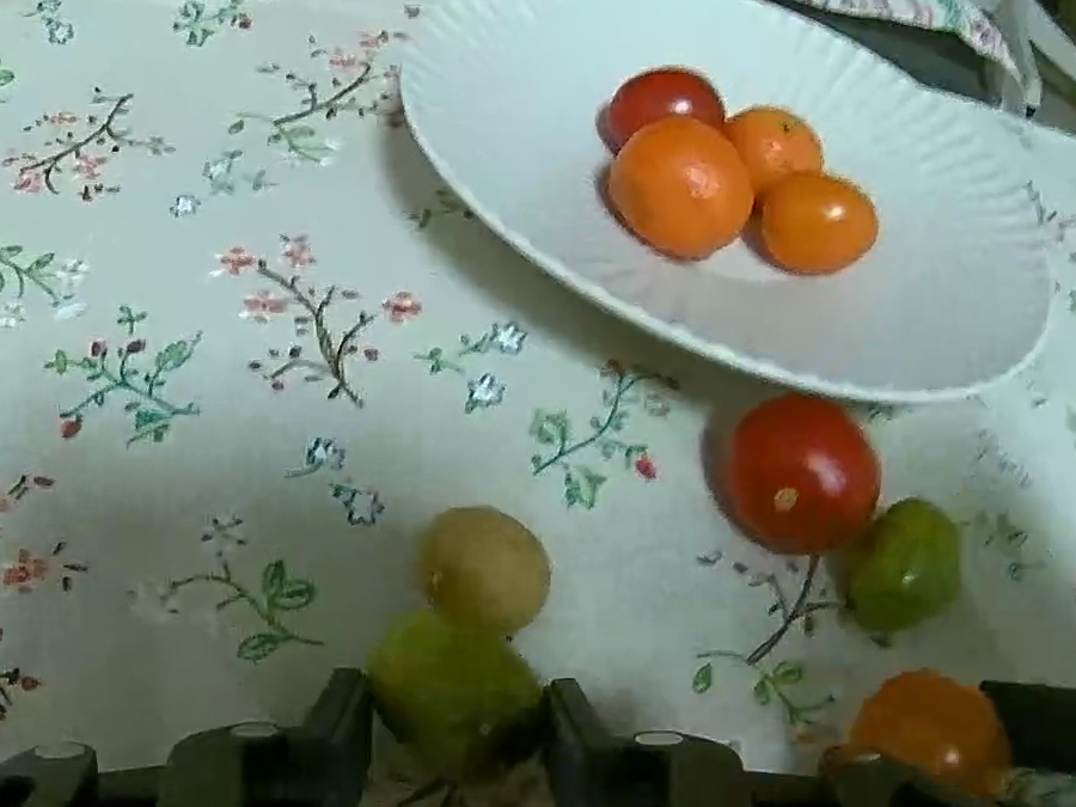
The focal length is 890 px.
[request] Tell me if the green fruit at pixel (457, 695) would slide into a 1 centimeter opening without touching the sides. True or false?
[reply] False.
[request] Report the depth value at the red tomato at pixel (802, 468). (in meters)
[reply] 0.191 meters.
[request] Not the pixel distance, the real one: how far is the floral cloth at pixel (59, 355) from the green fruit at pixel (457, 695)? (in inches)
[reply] 5.4 inches.
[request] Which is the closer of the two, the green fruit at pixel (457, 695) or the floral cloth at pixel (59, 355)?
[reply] The green fruit.
